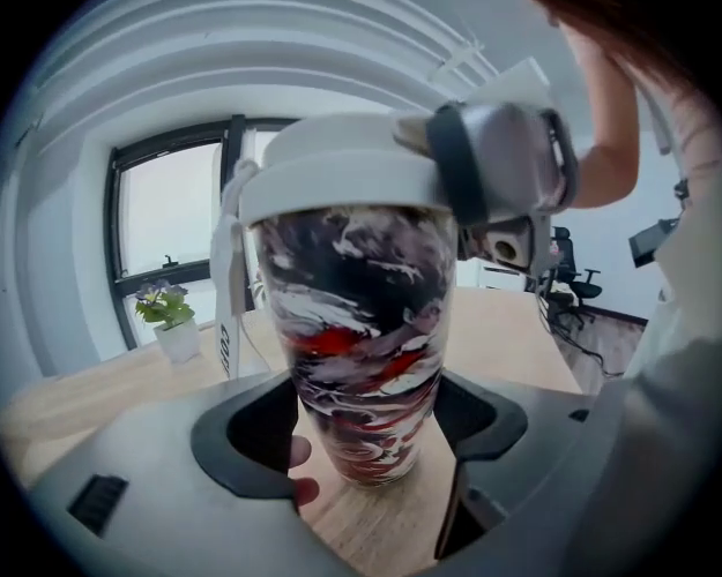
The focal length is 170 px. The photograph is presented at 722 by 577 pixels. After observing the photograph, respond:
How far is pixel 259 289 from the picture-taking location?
0.356 meters

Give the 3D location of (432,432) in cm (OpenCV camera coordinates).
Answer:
(6.3, 12.8, 12.2)

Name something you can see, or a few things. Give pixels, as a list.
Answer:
- travel cup [361, 306]

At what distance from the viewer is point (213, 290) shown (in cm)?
83.1

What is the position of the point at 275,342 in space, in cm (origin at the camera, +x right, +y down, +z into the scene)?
(-16.5, 10.4, 31.0)

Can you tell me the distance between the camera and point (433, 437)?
0.117m

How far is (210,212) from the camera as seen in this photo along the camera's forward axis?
0.766m

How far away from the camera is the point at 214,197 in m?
0.752

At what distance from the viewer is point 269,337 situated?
33.0cm

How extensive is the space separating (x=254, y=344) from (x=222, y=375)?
10.2 centimetres

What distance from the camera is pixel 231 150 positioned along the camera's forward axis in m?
0.682

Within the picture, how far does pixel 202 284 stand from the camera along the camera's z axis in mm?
801
